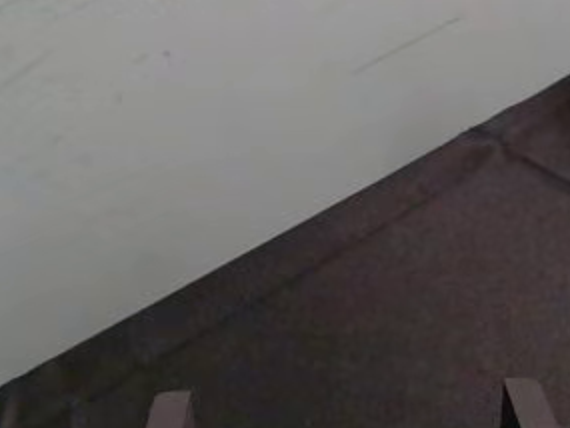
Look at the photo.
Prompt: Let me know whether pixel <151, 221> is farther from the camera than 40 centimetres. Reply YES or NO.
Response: YES

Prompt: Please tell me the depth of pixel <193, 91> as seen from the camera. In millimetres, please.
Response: 692 millimetres

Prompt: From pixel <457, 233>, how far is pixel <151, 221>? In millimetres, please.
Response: 405 millimetres

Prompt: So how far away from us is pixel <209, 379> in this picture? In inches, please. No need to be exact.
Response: 15 inches

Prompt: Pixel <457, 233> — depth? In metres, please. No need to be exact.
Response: 0.39 metres

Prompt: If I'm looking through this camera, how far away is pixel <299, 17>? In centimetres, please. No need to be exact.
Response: 69 centimetres

